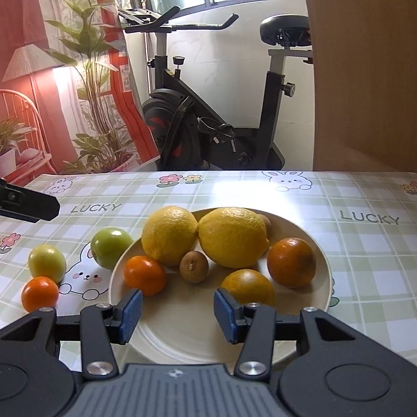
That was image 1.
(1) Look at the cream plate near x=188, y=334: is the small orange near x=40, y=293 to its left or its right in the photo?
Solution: left
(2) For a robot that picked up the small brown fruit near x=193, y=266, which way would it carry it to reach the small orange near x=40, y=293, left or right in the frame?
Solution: left
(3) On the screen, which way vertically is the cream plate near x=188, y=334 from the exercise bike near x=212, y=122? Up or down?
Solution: down
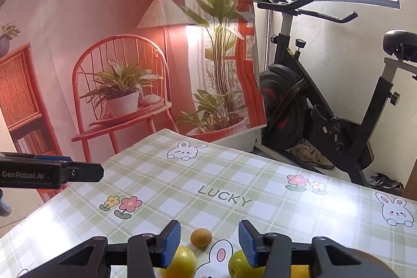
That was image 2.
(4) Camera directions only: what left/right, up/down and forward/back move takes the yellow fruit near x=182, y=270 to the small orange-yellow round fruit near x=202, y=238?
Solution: 2.0 cm to the right; 2.2 cm up; 5.1 cm forward
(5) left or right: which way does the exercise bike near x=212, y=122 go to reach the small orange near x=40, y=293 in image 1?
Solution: left
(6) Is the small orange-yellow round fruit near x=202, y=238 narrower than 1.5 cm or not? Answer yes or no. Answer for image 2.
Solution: no
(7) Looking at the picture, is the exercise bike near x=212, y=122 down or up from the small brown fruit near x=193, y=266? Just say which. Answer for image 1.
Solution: up
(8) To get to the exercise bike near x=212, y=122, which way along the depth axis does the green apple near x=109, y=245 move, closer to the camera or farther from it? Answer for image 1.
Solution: farther
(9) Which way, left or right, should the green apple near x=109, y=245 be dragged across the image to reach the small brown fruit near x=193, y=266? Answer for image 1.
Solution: right
